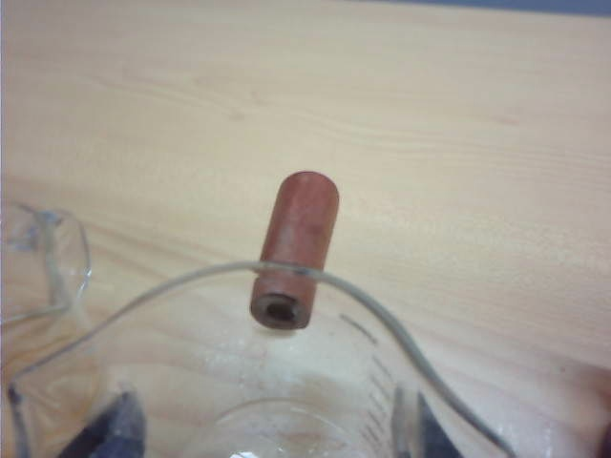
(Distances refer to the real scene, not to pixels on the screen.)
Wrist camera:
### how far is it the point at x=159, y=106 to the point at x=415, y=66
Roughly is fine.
7 inches

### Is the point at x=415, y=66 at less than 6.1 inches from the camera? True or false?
False

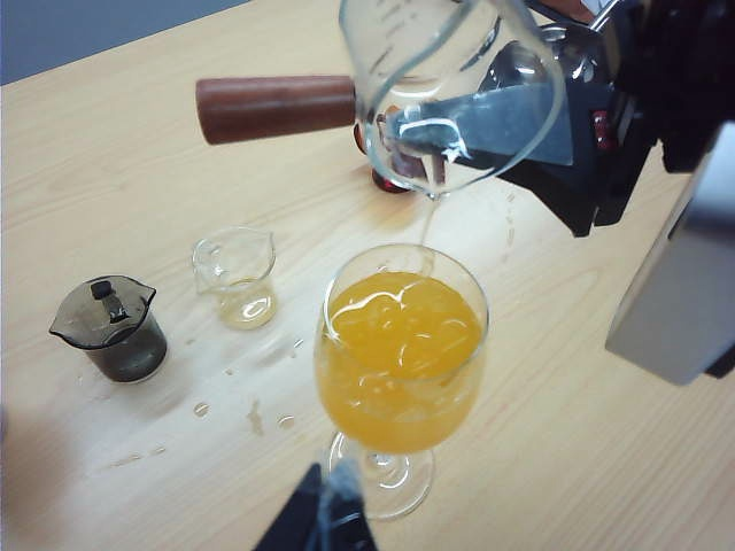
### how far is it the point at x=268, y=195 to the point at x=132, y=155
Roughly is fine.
6 inches

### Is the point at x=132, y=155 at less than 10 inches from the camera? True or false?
False

